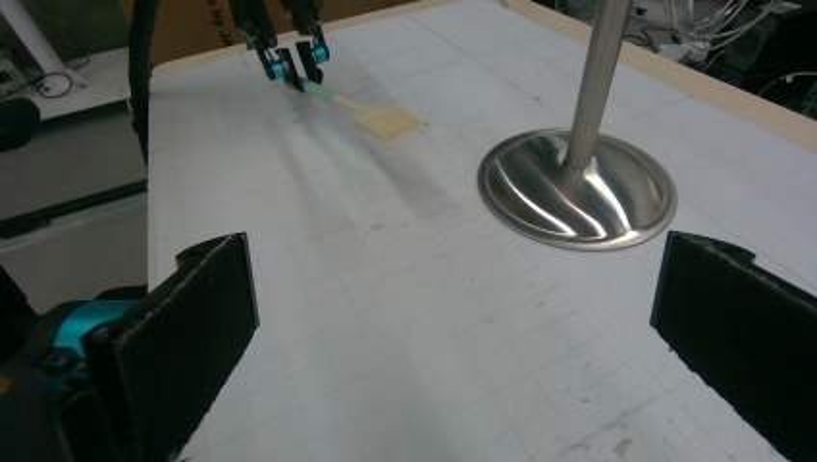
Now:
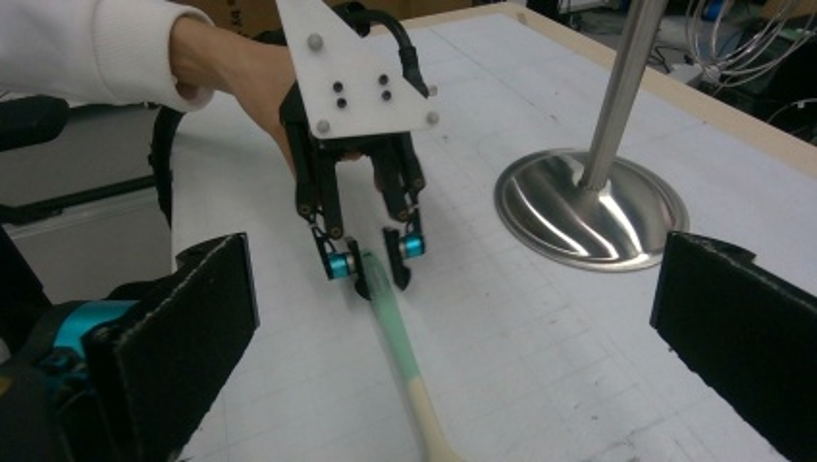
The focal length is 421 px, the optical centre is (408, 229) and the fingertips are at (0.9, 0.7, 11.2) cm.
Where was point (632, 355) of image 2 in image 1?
[622, 334]
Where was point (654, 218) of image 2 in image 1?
[641, 195]
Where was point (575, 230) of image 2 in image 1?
[560, 210]
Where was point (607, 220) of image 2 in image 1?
[594, 198]
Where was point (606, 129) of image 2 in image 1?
[586, 103]
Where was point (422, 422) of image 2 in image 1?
[408, 414]
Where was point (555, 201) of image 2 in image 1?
[541, 181]
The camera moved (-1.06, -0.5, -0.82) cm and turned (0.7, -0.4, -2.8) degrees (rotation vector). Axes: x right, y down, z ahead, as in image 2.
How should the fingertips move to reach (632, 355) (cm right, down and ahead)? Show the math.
Match in image 1: (622, 334)
Lens distortion: small, but the point shifts too little to triangulate reliably
Estimated depth ≈ 24.2 cm
Right of the camera = (x − centre x) × depth ÷ focal length = (632 − 408) × 24.2 ÷ 421 = 12.9 cm
Down from the camera = (y − centre y) × depth ÷ focal length = (355 − 229) × 24.2 ÷ 421 = 7.2 cm
From the fingertips = (right, down, depth) − fingertips = (12.9, 7.2, 24.2) − (0.9, 0.7, 11.2) = (12.0, 6.5, 13.0) cm
Would closing now pinch that exact spot? no
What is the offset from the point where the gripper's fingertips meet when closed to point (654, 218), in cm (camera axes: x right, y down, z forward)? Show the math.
Match in image 1: (641, 195)
Lens distortion: small
Corrected for the turn = (641, 195) rotated by (-0.7, 0.4, 2.8) degrees = (646, 212)
Disparity in x = 646 − 654 = -8 px, too small to triangulate
Estimated depth ≈ 31.3 cm
Right of the camera = (x − centre x) × depth ÷ focal length = (654 − 408) × 31.3 ÷ 421 = 18.3 cm
Down from the camera = (y − centre y) × depth ÷ focal length = (218 − 229) × 31.3 ÷ 421 = -0.8 cm
From the fingertips = (right, down, depth) − fingertips = (18.3, -0.8, 31.3) − (0.9, 0.7, 11.2) = (17.4, -1.5, 20.1) cm
Would closing now pinch that exact spot? no
